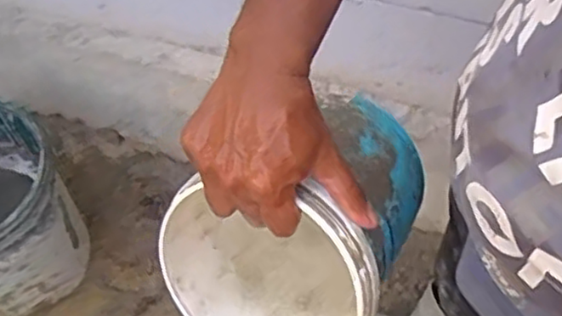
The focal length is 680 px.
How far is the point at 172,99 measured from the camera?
48.71 inches

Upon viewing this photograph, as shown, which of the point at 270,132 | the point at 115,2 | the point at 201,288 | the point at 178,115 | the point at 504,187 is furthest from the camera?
the point at 178,115

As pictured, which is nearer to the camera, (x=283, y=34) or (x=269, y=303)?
(x=283, y=34)

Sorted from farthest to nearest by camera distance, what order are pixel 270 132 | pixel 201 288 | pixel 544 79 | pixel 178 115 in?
pixel 178 115 > pixel 201 288 > pixel 270 132 > pixel 544 79

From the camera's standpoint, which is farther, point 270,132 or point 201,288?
point 201,288

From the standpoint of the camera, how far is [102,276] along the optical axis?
1.374 m

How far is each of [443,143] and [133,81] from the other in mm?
555

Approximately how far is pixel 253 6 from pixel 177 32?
67.4 cm

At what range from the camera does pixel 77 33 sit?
116.8cm

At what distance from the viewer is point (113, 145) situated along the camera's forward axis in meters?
1.423

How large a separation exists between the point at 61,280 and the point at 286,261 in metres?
0.776

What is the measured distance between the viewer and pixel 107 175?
4.845 ft

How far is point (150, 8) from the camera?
3.552 ft

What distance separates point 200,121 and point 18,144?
2.966 ft

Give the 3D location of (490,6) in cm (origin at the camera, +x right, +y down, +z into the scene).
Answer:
(27.5, -20.1, 89.6)

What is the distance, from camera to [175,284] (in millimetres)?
578

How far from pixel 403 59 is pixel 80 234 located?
0.693 m

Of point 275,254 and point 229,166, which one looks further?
point 275,254

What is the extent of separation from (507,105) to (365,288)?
0.598 feet

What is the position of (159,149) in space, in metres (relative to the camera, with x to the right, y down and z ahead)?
(-0.251, -0.017, 1.389)

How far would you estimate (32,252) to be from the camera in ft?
3.803

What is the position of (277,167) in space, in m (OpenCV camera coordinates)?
(-0.003, 0.006, 0.450)

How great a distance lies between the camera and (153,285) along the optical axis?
1.371m
